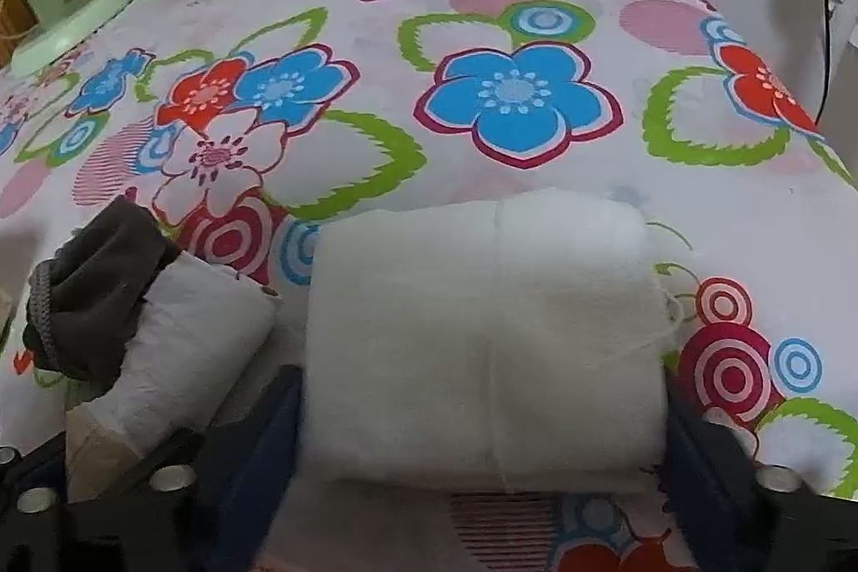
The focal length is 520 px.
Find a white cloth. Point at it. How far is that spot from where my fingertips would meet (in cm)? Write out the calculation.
Where the fingertips would meet: at (479, 383), depth ≈ 12.9 cm
White cloth: at (486, 341), depth ≈ 10.7 cm
Ahead = object depth - fingertip depth = 10.7 - 12.9 = -2.2 cm
Right of the fingertips ≈ 0.1 cm
Down from the fingertips ≈ -1.6 cm
Straight-line distance = √(ahead² + right² + down²) = √((-2.2)² + 0.1² + (-1.6)²) = 2.7 cm
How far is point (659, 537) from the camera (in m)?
0.10
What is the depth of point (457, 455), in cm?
10.0
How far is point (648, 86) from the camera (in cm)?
20.1
